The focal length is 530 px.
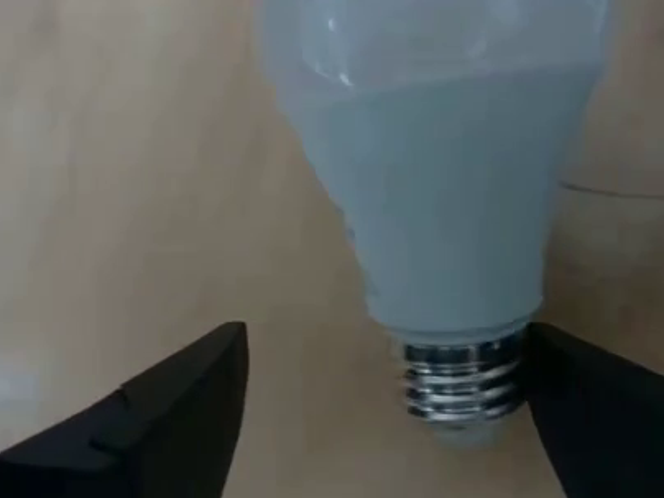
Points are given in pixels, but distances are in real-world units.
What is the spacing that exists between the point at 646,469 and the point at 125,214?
0.425 ft

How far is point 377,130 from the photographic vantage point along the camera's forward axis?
0.079m

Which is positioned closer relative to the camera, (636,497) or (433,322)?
(636,497)

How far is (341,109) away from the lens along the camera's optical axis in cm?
8.0

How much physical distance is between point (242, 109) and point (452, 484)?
10.3 centimetres

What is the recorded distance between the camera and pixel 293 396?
12.8 centimetres

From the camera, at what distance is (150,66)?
14.6 centimetres

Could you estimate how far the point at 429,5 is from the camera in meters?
0.078

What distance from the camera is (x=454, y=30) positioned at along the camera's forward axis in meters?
0.077

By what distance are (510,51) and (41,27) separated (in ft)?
0.472

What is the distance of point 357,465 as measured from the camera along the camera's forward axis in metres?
0.122

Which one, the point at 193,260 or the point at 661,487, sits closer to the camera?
the point at 661,487

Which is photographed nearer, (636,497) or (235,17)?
(636,497)

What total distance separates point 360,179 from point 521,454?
0.234 ft

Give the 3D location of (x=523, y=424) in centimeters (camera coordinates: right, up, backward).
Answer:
(4.1, -3.8, -11.3)

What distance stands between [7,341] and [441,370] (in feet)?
0.420

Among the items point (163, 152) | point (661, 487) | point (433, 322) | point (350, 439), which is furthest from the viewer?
point (163, 152)

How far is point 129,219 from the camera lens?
145 mm

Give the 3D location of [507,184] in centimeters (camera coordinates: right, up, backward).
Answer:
(2.7, 1.0, -8.3)

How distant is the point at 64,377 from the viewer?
0.482 feet

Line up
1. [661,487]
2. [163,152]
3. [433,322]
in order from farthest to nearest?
[163,152]
[433,322]
[661,487]

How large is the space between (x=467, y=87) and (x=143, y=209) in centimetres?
9.8

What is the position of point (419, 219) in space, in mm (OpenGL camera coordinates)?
(14, 5, -84)
